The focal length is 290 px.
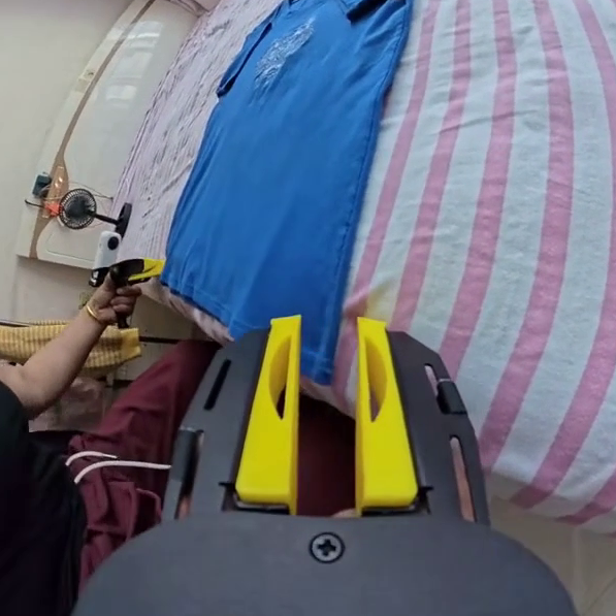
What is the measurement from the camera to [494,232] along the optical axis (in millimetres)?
163

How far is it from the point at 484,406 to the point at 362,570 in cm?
15.7

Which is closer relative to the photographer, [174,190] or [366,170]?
[366,170]

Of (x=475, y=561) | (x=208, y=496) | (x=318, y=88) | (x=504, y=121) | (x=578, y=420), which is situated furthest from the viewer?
(x=318, y=88)

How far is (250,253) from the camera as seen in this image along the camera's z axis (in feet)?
1.198

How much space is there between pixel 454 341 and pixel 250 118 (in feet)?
1.699

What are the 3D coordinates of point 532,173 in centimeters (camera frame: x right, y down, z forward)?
(14.9, -9.3, 14.7)

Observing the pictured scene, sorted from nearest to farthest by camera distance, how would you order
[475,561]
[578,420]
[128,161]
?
[475,561]
[578,420]
[128,161]

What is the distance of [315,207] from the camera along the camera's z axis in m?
0.290

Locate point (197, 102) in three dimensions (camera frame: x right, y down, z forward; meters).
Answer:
(-0.404, -0.737, 0.857)

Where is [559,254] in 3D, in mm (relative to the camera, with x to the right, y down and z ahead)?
(151, -35, 132)

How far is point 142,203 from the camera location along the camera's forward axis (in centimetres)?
113.3

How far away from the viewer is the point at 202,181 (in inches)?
22.72

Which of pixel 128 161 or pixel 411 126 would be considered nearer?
pixel 411 126

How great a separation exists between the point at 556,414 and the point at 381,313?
0.464 feet

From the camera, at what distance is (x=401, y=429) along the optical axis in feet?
0.231

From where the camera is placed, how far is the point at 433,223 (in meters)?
0.196

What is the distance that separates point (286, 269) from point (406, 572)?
0.925 ft

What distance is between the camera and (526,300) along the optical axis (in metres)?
0.144

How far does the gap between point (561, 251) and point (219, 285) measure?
15.96 inches

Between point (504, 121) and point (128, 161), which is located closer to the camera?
point (504, 121)

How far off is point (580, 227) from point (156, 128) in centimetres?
186.6

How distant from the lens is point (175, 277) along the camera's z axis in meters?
0.580
